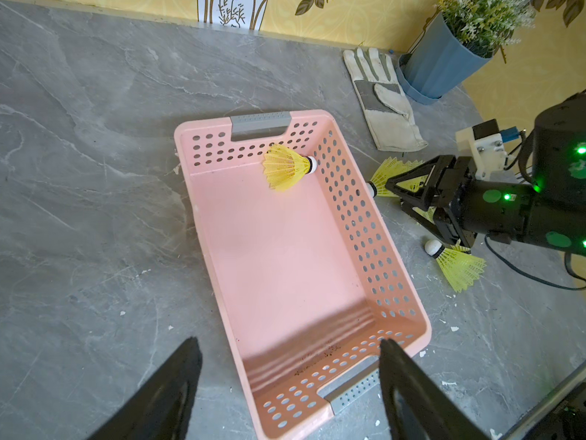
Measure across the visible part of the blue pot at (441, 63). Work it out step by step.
Physical span ≈ 11.6 cm
Opposite edges: (416, 47), (458, 84)
Span in the image = √((458 - 416)² + (84 - 47)²) = 56 px
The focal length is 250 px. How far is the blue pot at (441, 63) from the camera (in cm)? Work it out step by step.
Distance = focal length · physical span / span in the image = 250 · 11.6 / 56 = 51.8 cm
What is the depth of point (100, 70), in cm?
34.4
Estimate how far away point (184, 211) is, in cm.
31.3
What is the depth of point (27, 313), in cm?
23.3
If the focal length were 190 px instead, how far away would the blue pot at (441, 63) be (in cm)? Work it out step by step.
Distance = focal length · physical span / span in the image = 190 · 11.6 / 56 = 39.4 cm
